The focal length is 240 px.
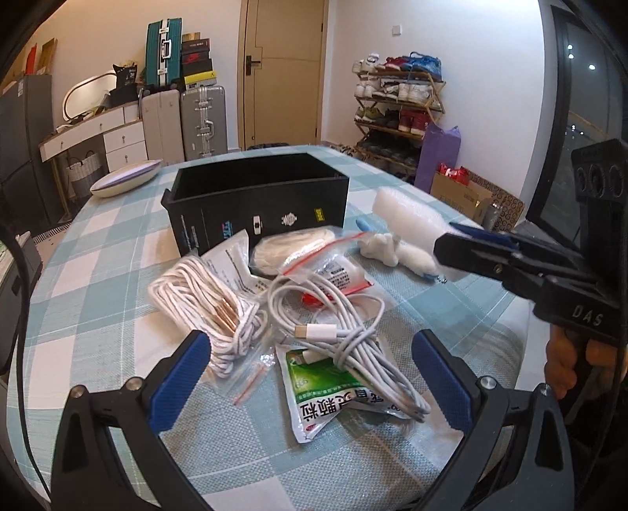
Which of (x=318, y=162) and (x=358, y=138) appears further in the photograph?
(x=358, y=138)

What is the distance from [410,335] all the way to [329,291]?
0.274ft

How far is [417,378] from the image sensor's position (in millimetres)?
143

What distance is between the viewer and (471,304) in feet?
0.66

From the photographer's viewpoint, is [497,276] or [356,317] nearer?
[497,276]

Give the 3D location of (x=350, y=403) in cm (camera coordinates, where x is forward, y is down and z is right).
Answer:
(11.9, 8.0, 2.1)

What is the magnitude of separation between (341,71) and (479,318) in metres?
2.62

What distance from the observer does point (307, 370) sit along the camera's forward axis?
0.14m

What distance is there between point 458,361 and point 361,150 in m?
1.97

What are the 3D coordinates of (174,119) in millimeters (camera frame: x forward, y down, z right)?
(1336, -1042, -1020)

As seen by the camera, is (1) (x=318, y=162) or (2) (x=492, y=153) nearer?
(1) (x=318, y=162)

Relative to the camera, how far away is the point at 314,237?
0.19 metres

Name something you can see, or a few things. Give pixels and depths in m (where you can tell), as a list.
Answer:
- green sachet (326, 389): 0.125 m
- foam block (408, 224): 0.151 m
- bagged white cord (208, 311)
- bagged white roll (283, 248): 0.182 m
- white oval dish (126, 179): 0.364 m
- open black box (259, 204): 0.212 m

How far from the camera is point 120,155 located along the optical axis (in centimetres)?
125.4

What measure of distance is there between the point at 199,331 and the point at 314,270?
0.08 meters

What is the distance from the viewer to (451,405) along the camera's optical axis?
6.7cm

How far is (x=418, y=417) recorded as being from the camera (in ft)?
0.33

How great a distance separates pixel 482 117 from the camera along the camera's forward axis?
0.98 m
